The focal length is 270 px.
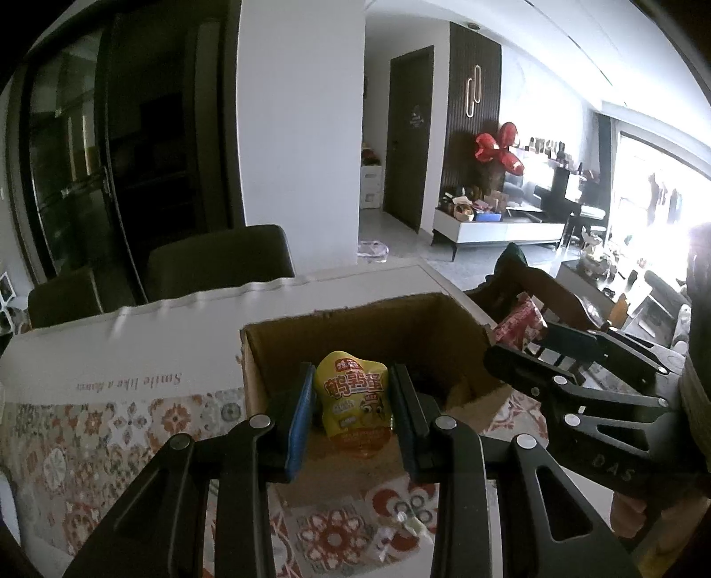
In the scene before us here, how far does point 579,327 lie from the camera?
44.6 cm

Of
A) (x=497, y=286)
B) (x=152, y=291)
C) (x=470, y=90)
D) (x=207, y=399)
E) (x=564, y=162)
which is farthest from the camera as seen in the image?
(x=564, y=162)

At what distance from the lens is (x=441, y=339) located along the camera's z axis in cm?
32.9

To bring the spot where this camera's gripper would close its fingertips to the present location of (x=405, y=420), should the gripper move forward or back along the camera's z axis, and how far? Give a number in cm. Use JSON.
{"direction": "back", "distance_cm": 5.0}

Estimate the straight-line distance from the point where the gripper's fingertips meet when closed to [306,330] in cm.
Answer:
15.1

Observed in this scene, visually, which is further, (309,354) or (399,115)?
(399,115)

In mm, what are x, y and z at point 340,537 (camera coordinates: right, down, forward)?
(-12, 245, 207)

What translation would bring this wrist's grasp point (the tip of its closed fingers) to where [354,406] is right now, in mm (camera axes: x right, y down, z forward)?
(1, 5, -30)

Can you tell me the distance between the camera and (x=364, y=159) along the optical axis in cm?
328.3

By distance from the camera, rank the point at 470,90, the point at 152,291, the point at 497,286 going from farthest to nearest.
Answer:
the point at 470,90 → the point at 497,286 → the point at 152,291

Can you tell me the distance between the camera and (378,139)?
10.423 feet

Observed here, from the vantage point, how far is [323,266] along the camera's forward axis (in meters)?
1.524

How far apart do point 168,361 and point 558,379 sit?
512 millimetres

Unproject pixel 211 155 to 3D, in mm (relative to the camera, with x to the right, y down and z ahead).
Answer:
(-692, -723, 1075)

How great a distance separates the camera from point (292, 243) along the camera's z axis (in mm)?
1378

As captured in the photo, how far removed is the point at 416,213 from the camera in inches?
110.74

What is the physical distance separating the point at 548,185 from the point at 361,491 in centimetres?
381.6

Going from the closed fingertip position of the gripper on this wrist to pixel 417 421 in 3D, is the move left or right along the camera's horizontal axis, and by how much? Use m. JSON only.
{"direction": "right", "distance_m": 0.020}

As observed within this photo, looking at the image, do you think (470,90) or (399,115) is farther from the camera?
(399,115)

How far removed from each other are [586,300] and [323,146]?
1827mm

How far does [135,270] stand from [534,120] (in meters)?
3.890

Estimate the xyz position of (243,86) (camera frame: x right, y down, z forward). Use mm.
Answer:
(-468, -929, 837)

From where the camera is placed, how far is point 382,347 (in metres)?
0.324

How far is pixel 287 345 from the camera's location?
27.7 centimetres

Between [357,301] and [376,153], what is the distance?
11.290 ft

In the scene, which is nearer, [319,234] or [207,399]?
[207,399]

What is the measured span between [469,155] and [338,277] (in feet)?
7.658
